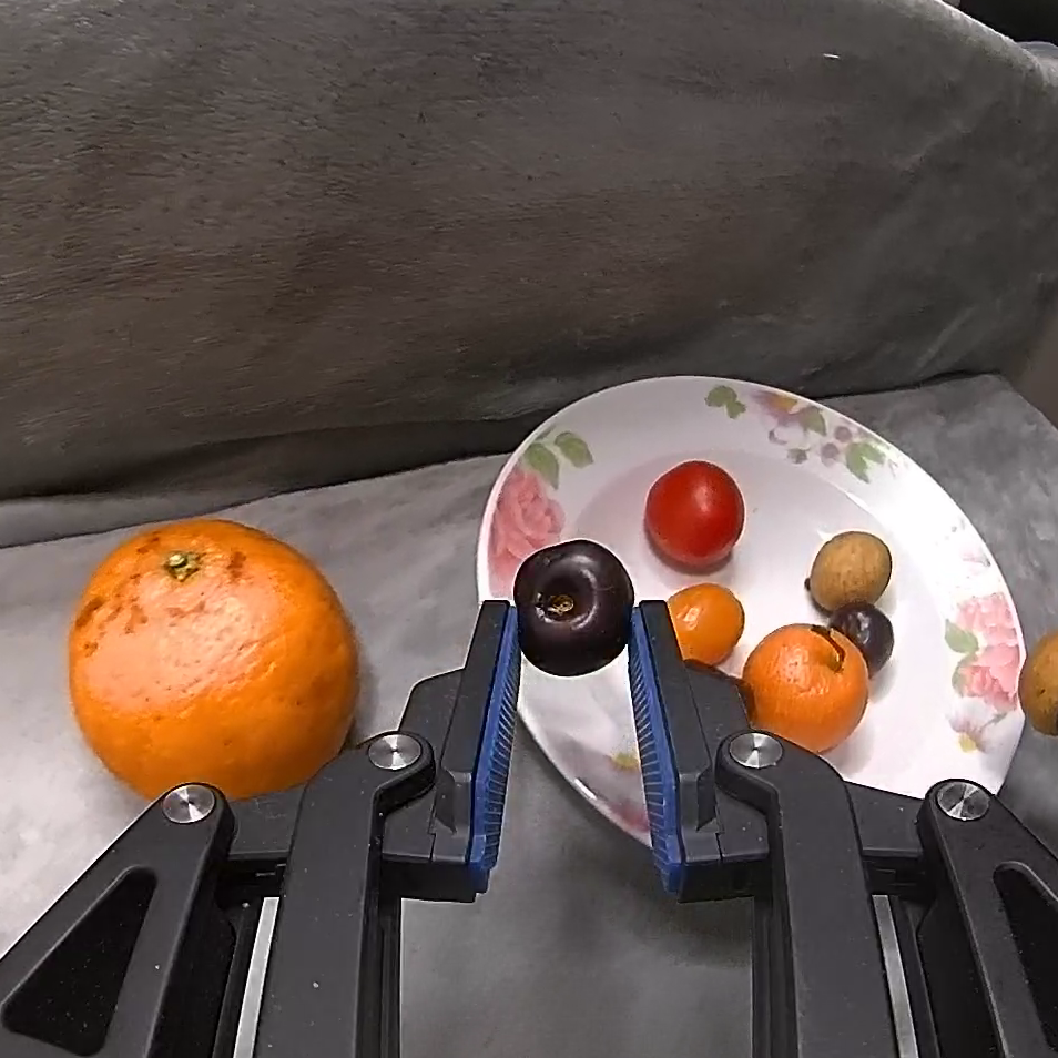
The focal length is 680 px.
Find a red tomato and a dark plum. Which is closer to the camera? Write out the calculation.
Red tomato: at (695, 511), depth ≈ 20.7 cm
Dark plum: at (572, 591), depth ≈ 11.8 cm
Compare the depths: 11.8 < 20.7
Closer: dark plum
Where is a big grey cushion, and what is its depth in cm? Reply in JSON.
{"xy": [572, 987], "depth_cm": 12.4}
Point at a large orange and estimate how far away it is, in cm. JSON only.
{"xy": [214, 661], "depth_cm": 11.7}
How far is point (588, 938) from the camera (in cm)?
13.4
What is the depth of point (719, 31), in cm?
16.2
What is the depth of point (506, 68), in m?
0.14
